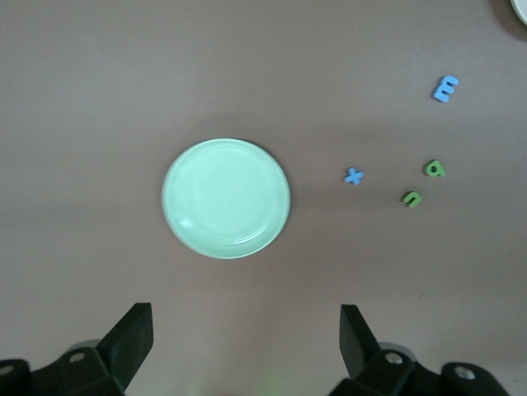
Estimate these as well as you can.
In the gripper's camera frame, the direction toward the green plate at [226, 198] is up.
The lateral correction needed for the green plate is to the left.
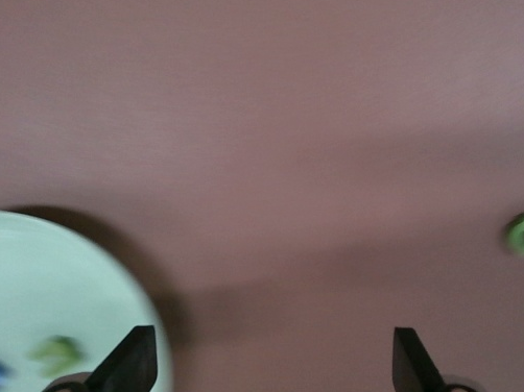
The lateral correction needed for the green plate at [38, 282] is to the left.
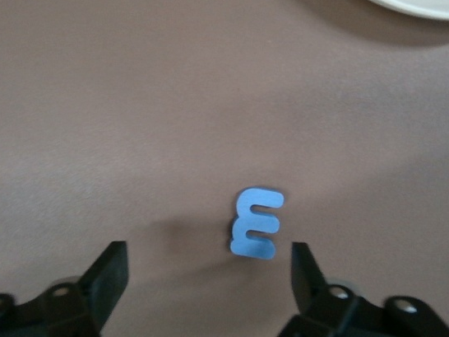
The lateral correction needed for the curled blue capital letter is to the right.
